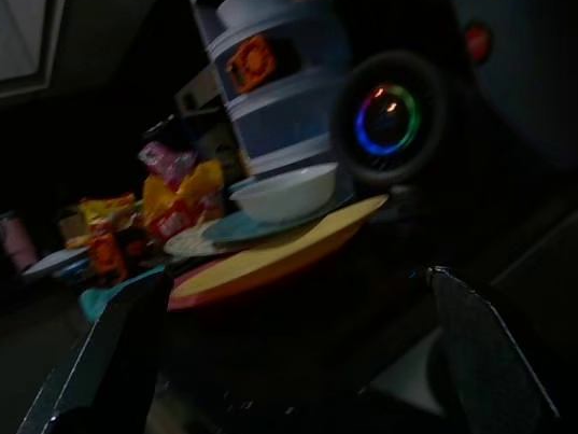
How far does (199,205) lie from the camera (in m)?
0.767

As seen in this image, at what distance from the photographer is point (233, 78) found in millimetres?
636

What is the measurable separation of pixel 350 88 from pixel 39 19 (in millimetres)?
954

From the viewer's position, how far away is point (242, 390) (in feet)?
0.874

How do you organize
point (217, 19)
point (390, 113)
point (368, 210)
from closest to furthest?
point (368, 210) → point (390, 113) → point (217, 19)

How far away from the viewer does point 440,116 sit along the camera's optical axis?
44.1 centimetres

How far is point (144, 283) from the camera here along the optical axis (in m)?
0.097

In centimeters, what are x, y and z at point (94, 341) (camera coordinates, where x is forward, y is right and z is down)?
(7.4, -3.4, 2.2)

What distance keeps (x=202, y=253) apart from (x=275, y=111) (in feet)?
0.797

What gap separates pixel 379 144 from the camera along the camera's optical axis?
48.8 cm

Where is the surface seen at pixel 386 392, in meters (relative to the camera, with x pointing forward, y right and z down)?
(0.260, 0.058, 0.105)

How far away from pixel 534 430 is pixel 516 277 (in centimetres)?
34.6

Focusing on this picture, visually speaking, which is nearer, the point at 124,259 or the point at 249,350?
the point at 249,350

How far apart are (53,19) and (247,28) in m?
0.642

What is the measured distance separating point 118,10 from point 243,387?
3.283 ft

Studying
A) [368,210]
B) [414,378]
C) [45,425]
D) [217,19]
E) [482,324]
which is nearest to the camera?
[45,425]

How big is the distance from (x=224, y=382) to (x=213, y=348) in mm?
55

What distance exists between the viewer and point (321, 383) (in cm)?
24.8

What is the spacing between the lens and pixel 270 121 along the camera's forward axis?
2.080 ft

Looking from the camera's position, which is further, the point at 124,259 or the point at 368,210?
the point at 124,259

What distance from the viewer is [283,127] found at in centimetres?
63.1

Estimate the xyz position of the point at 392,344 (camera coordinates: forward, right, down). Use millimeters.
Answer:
(292, 69, 85)
